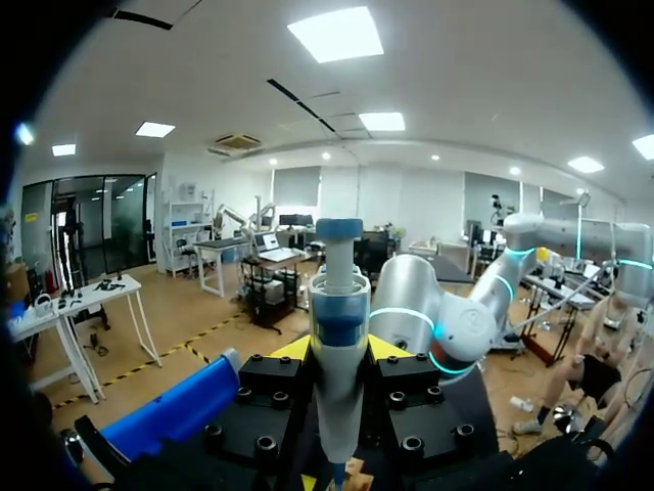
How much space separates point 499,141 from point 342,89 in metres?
2.484

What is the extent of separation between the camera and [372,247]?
10.951 ft

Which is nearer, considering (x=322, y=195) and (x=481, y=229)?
(x=481, y=229)

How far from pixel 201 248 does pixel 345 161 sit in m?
3.789

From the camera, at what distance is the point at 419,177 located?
15.476 ft

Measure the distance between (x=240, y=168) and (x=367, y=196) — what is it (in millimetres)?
3456

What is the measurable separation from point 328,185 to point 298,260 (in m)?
3.724

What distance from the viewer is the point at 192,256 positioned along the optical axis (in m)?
3.785

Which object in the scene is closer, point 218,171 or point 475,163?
point 475,163

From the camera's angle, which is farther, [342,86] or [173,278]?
[173,278]

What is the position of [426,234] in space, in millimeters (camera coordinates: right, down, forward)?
(2140, -507, 4888)

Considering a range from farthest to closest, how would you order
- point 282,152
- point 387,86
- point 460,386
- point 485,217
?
point 485,217 → point 282,152 → point 387,86 → point 460,386

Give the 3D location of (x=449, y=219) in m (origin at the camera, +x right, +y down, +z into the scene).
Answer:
(2.688, -0.878, 4.688)

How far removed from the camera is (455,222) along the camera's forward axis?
4.660m

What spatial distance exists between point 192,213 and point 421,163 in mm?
5295

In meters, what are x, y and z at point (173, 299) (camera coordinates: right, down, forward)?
(-2.440, 0.643, 2.503)

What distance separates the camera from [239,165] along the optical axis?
4973mm

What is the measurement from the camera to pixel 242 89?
5.510 ft

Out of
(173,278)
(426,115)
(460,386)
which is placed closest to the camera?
(460,386)

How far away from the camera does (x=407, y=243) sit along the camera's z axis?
16.604 feet

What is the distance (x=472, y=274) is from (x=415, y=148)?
9.593 ft

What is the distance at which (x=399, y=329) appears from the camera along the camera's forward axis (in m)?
0.253

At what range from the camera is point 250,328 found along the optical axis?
2112 millimetres
